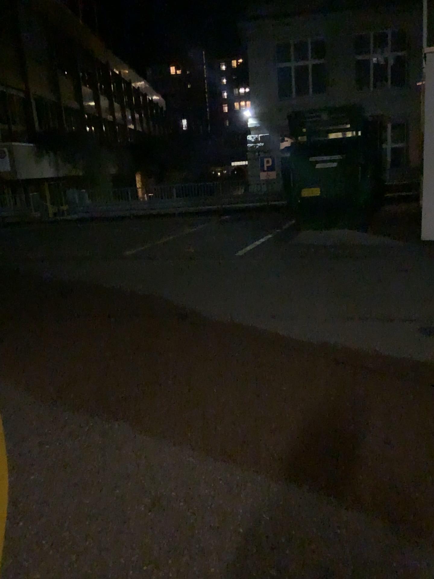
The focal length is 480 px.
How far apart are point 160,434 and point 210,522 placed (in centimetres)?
85

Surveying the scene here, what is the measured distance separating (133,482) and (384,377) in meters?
1.99

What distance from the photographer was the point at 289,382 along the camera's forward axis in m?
3.55

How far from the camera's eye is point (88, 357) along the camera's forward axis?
4.25 meters

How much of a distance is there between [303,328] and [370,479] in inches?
97.6

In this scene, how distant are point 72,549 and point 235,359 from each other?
2.22m

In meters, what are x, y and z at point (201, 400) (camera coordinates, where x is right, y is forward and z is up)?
(-0.10, 3.31, -0.80)

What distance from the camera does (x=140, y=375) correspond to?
3793 millimetres

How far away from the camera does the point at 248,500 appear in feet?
7.40

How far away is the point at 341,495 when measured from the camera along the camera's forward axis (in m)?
2.24

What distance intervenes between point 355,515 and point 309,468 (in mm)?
387

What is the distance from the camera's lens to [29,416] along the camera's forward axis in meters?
3.21

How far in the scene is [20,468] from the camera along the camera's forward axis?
103 inches

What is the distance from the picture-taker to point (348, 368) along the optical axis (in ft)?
12.3

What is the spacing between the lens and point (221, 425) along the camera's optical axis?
9.72ft

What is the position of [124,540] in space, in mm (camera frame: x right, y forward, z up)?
(-387, 2037, -1087)

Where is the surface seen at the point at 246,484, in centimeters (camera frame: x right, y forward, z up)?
(15, 238, -99)
